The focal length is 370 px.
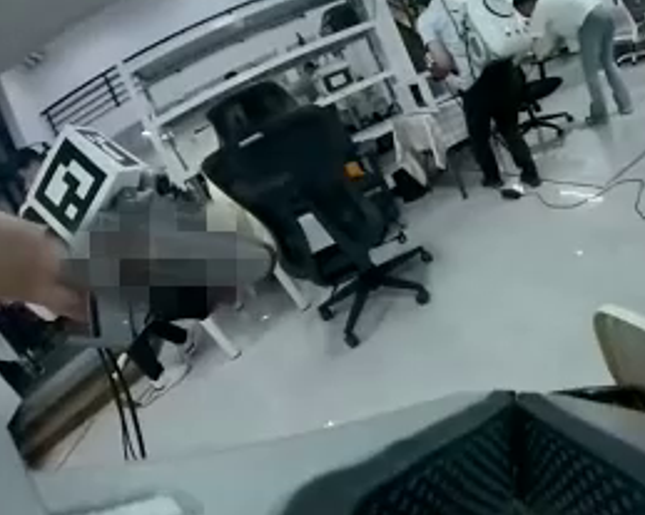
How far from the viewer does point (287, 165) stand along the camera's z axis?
144.0 centimetres

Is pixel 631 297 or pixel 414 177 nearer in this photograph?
pixel 631 297

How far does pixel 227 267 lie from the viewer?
304mm

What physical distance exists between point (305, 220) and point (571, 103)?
310.7 centimetres

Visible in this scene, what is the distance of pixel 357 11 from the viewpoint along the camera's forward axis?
2.988m

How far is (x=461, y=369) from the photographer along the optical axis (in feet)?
4.129

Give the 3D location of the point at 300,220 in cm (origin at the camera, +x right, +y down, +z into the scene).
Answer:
(-8.9, -14.4, 156.4)

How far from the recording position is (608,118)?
2256mm

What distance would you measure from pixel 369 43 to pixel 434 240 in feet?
7.086

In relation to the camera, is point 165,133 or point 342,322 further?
point 165,133

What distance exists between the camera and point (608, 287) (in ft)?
3.495

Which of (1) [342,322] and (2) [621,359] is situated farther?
(1) [342,322]

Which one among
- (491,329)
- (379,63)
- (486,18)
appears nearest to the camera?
(491,329)

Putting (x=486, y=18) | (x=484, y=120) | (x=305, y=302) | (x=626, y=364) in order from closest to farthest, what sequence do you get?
(x=626, y=364), (x=486, y=18), (x=484, y=120), (x=305, y=302)

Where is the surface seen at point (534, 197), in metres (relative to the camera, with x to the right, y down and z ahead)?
(1.181, -0.338, 1.908)

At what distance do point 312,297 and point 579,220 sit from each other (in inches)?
64.92

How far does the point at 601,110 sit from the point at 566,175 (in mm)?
1071

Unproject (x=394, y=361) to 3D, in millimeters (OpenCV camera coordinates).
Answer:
(268, 424, 1526)

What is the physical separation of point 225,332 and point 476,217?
6.262 ft

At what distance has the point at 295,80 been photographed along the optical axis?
10.239 feet

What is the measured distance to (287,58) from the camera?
8.967ft

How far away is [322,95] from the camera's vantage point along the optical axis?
2.961 metres

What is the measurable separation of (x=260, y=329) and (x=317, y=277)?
1055 mm
